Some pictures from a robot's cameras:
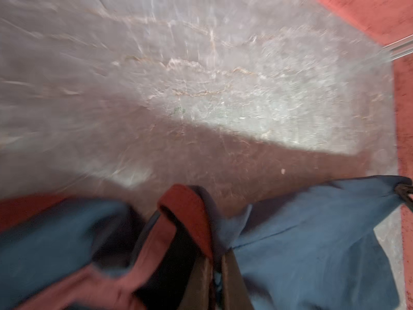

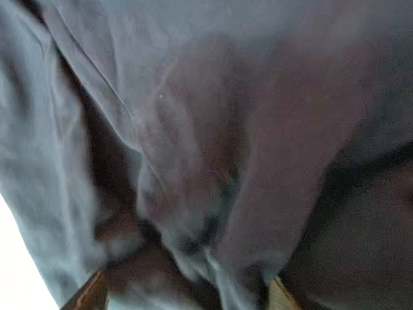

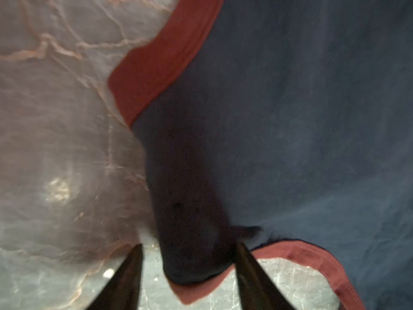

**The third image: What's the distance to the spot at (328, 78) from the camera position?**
Approximately 10.6 centimeters

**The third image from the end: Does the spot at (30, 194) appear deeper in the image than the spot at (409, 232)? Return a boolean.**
False

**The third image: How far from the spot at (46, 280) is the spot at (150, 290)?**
Approximately 5.6 centimeters

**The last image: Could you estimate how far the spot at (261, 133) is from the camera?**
Approximately 10.0 centimeters

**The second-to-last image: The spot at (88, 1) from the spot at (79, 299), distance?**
Approximately 13.1 centimeters

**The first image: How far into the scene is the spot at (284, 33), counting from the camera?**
Approximately 26.0 centimeters

